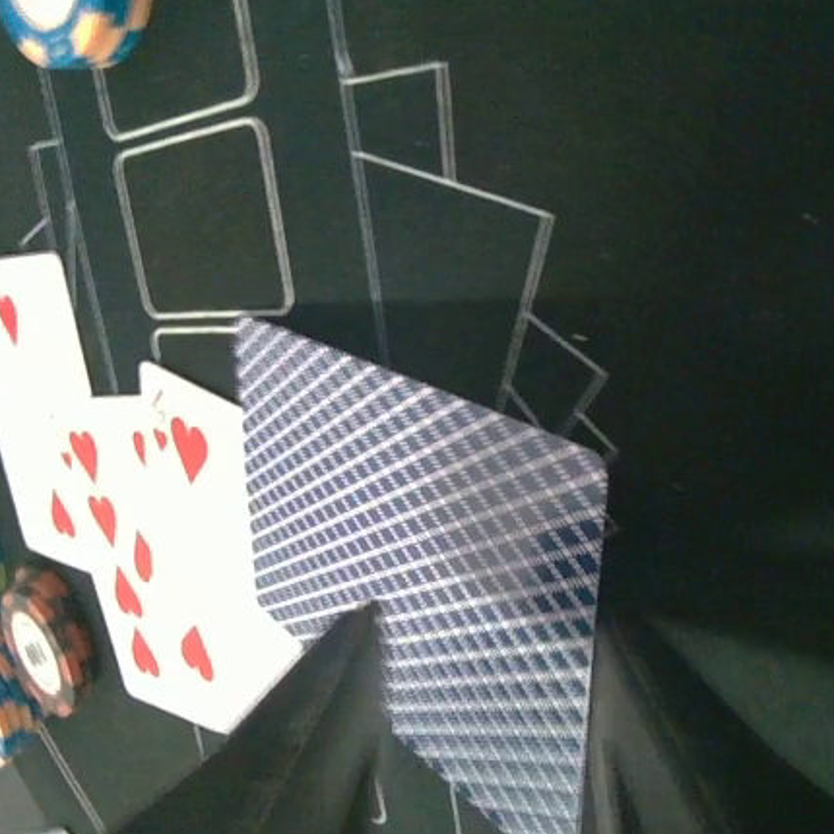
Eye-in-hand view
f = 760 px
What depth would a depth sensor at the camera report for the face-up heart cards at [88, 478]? That's 19.2 cm.
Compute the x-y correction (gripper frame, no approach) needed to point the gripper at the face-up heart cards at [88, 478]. It's 10.1 cm left and 3.4 cm down.
